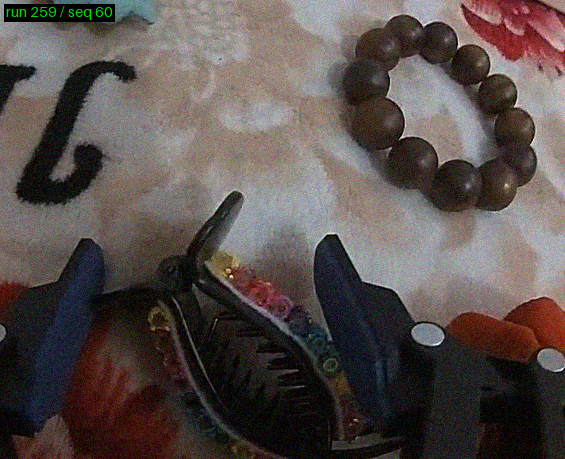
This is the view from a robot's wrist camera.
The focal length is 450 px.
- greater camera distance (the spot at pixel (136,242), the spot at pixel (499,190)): The spot at pixel (499,190)
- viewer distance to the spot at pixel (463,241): 0.158m
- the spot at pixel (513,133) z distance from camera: 0.175m
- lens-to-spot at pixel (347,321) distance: 0.094m
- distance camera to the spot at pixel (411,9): 0.208m
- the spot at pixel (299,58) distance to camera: 0.171m
